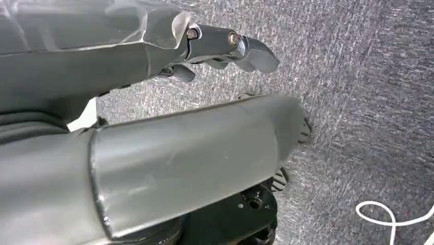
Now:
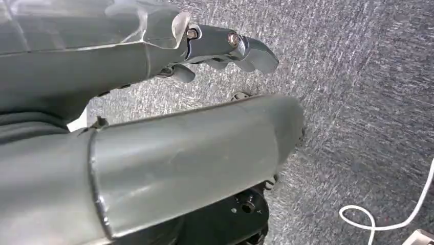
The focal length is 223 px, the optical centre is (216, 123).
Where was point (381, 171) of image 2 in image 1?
[396, 162]
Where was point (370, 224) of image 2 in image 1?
[390, 220]
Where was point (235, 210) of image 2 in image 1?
[241, 206]
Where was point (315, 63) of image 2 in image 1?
[316, 58]
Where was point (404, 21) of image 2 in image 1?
[403, 7]
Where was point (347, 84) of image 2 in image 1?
[351, 76]
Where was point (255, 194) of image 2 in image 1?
[262, 189]
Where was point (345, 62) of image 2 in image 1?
[347, 54]
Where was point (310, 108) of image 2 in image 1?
[315, 104]
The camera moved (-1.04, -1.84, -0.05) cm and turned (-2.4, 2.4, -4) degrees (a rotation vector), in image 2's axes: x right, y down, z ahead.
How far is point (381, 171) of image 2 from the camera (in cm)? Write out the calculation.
Match in image 1: (396, 162)
Lens distortion: small
With the camera's turn undone = (396, 162) rotated by (2.4, -2.4, 4) degrees = (377, 163)
Disparity in y = 163 - 171 = -8 px, too small to triangulate
Depth by eye ≈ 55.1 cm
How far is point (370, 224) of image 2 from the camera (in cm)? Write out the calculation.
Match in image 1: (390, 220)
Lens distortion: small
With the camera's turn undone = (390, 220) rotated by (2.4, -2.4, 4) degrees = (366, 217)
Disparity in y = 217 - 224 = -7 px, too small to triangulate
Depth by eye ≈ 59.7 cm
